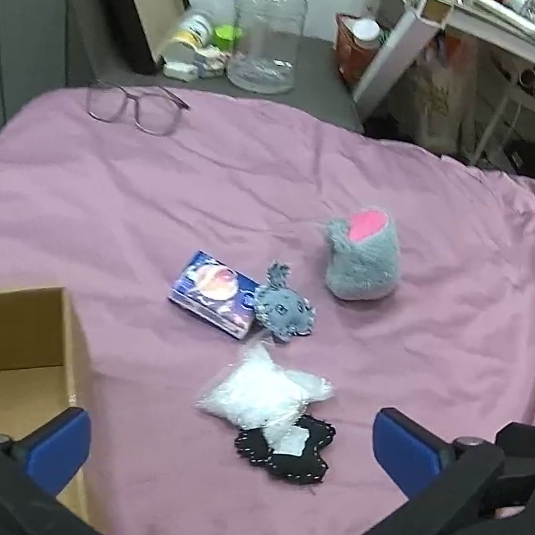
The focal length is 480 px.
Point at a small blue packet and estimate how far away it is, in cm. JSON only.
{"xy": [211, 289], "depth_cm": 40.2}
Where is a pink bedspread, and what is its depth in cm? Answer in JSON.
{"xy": [504, 312], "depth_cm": 45.5}
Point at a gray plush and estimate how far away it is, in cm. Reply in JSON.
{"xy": [361, 269], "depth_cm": 39.6}
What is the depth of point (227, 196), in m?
0.500
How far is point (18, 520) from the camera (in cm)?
6.5
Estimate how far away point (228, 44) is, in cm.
80.6
